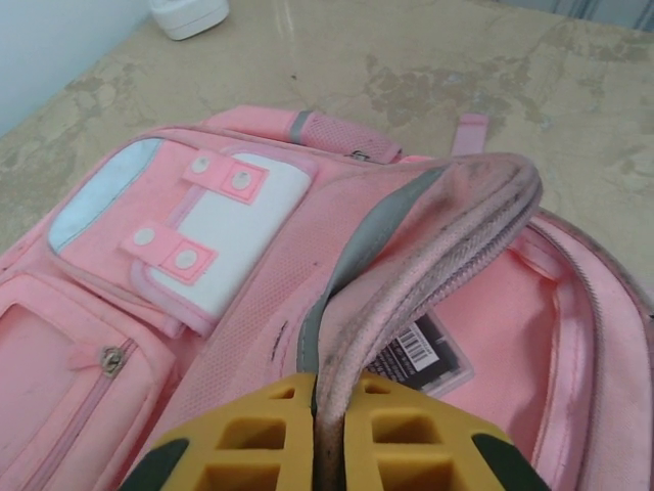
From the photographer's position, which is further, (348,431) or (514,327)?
(514,327)

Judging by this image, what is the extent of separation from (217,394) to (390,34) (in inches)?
17.40

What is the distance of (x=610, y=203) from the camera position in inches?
12.57

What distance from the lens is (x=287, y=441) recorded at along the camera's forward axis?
0.204 feet

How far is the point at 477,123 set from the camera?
0.38 m

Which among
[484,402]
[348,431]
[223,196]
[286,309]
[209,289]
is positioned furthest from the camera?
[223,196]

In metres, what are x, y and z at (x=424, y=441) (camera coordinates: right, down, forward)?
(0.018, 0.035, 0.071)

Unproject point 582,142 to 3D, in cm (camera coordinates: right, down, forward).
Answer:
(23.3, -9.0, 35.3)

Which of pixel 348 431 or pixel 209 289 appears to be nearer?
pixel 348 431

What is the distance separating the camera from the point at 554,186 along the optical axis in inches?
13.10

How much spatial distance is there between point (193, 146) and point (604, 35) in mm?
448

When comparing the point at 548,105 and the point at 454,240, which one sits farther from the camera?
the point at 548,105

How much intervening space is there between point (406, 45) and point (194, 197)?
12.98 inches

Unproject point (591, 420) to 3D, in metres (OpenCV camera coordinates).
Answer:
(0.093, 0.062, 0.137)

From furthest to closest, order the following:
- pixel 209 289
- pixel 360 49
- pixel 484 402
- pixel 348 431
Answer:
pixel 360 49, pixel 209 289, pixel 484 402, pixel 348 431

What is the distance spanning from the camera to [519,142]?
0.36m

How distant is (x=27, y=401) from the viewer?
0.20 m

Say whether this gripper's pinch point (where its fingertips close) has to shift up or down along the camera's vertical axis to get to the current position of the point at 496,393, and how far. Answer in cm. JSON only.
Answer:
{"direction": "down", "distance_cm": 2.5}

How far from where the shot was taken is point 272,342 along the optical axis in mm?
172

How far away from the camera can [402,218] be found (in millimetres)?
124

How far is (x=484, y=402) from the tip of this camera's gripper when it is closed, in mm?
93

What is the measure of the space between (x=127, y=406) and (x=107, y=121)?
355mm

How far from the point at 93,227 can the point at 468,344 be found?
0.23 metres

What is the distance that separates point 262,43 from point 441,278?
0.47 m

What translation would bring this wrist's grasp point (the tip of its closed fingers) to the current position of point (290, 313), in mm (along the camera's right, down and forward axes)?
(-15, -3, 84)

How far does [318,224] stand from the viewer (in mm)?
207

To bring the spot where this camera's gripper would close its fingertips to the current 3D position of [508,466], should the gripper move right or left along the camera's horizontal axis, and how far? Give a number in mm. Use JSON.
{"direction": "right", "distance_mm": 25}
